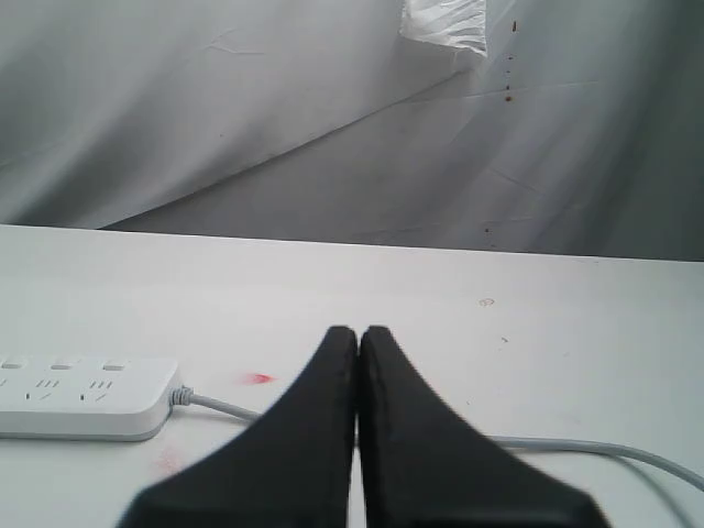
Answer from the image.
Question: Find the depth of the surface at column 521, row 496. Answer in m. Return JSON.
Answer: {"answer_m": 0.056}

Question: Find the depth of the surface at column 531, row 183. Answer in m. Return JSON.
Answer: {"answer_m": 1.041}

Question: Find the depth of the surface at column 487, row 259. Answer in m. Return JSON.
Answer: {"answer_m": 0.701}

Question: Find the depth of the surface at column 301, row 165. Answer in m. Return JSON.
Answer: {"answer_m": 1.046}

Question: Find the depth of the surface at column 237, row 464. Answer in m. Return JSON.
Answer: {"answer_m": 0.063}

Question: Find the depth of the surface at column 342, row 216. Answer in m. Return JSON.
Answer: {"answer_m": 1.084}

